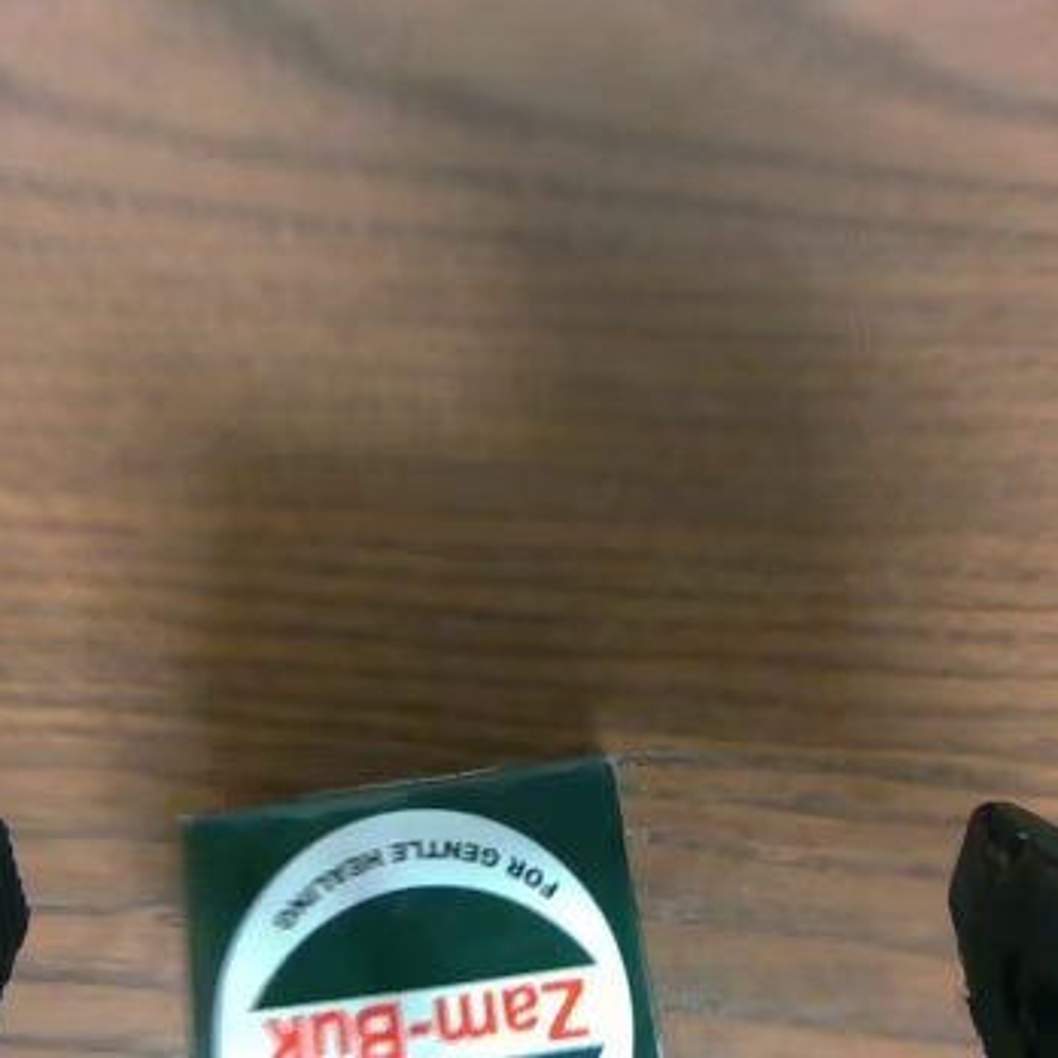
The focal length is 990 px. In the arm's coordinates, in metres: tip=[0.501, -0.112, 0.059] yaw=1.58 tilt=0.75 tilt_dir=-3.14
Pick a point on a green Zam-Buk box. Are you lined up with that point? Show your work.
Green Zam-Buk box: pixel (411, 922)
Spot straight below the gripper: (452, 845)
Gap right in the picture ≈ -0.005 m
Gap up in the picture ≈ -0.010 m
Picture right, in the arm's axes = (cos(yaw), sin(yaw)) = (cos(1.58), sin(1.58)) = (-0.009, 1.000)
Picture up, in the arm's axes = (-sin(yaw), cos(yaw)) = (-1.000, -0.009)
Move = gap right × picture right + gap up × picture up = -0.005 × (-0.009, 1.000) + (-0.010) × (-1.000, -0.009) = (0.010, -0.005) m
Target = tip + move = (0.501, -0.112) + (0.010, -0.005) = (0.511, -0.117) m
Length of the move = √(0.010² + (-0.005)²) = 0.011 m
Lined up (within 0.02 m)? 0.011 < 0.02, so yes
